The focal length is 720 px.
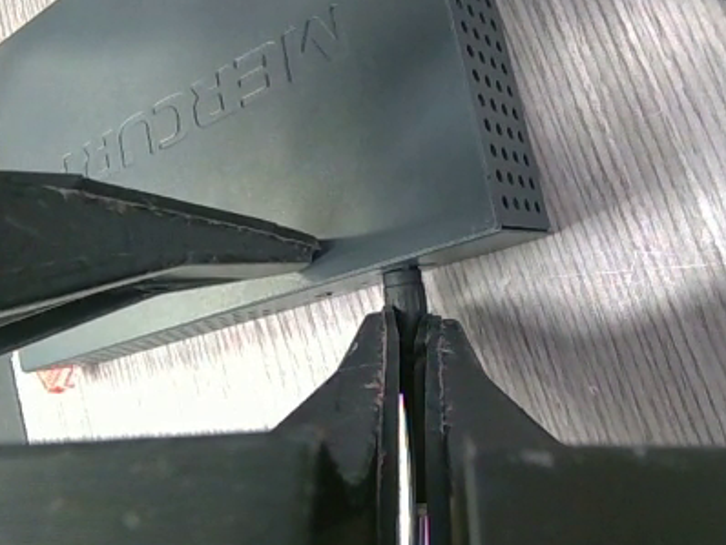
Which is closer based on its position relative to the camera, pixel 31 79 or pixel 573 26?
pixel 573 26

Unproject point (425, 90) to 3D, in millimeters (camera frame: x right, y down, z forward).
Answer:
(12, -34, 132)

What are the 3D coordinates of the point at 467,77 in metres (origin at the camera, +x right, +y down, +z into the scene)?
(0.019, -0.035, 0.127)

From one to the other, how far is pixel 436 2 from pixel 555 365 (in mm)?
75

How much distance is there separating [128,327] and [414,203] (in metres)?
0.087

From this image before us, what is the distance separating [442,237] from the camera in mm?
130

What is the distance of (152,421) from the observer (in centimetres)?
22.1

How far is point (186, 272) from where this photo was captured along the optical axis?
0.119 m

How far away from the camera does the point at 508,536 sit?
0.031 m

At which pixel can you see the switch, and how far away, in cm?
[212,121], 16.5 cm

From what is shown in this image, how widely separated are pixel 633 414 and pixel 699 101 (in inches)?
2.37

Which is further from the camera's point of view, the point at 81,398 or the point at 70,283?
the point at 81,398

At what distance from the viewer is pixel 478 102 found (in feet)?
0.422

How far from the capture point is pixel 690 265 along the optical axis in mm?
126

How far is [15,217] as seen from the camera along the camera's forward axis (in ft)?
0.270

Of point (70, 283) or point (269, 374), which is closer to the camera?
point (70, 283)

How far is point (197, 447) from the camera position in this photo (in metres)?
0.036
